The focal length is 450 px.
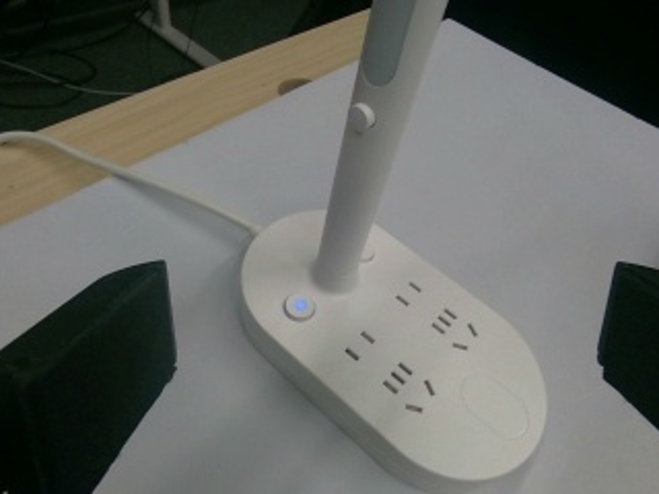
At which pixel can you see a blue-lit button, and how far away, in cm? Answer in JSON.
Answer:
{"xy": [295, 307], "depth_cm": 22.9}

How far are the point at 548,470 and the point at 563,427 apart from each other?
28 mm

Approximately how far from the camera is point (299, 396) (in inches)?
9.22

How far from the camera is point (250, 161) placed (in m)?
0.338

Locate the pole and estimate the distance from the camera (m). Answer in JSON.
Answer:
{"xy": [351, 196], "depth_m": 0.186}

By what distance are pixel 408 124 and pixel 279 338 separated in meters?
0.254

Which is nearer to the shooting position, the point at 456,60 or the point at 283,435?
the point at 283,435

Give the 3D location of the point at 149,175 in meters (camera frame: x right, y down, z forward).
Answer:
(-0.120, -0.048, 0.303)

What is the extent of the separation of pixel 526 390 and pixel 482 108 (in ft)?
0.989

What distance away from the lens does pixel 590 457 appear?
0.236m

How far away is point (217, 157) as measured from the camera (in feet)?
1.103

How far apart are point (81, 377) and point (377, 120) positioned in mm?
122

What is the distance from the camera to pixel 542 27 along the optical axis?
0.570m

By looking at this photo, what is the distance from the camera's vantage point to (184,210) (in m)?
0.300

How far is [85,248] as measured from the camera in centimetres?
27.2

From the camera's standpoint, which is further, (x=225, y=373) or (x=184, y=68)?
(x=184, y=68)

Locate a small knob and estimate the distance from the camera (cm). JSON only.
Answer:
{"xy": [357, 116], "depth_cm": 15.5}

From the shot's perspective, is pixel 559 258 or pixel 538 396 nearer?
pixel 538 396

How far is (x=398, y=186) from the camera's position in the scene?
13.64 inches

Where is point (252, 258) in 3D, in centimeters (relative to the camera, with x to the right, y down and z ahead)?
(-4.2, 0.6, 24.8)
